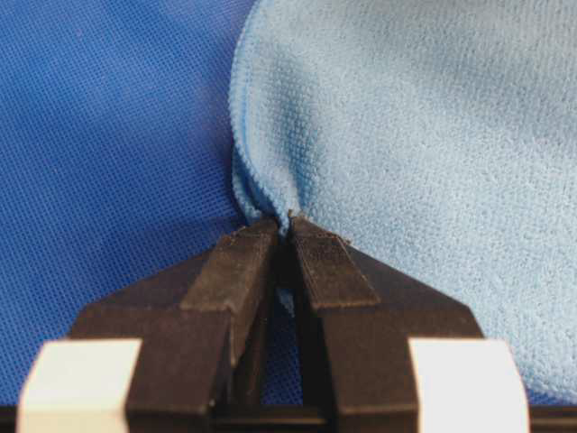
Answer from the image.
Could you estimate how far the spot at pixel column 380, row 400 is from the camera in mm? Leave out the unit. 68
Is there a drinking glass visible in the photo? No, there is no drinking glass visible in the photo.
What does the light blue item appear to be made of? It appears to be made of a soft, textured woven fabric.
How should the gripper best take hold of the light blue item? Pinch its folded edge gently.
